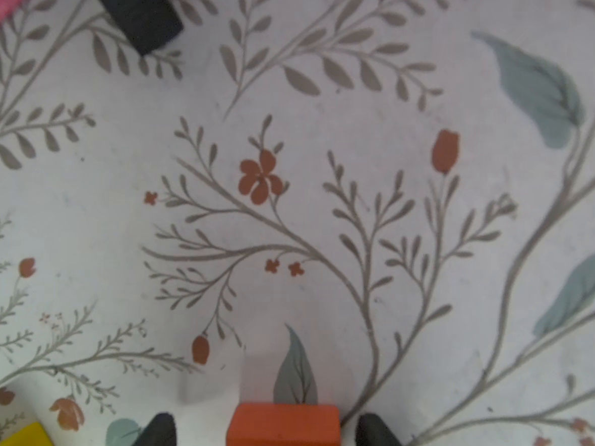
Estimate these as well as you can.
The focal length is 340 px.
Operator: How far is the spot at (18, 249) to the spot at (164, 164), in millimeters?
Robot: About 56 millimetres apart.
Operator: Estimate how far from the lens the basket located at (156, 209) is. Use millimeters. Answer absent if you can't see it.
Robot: absent
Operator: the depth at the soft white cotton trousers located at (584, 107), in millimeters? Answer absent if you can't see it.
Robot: absent
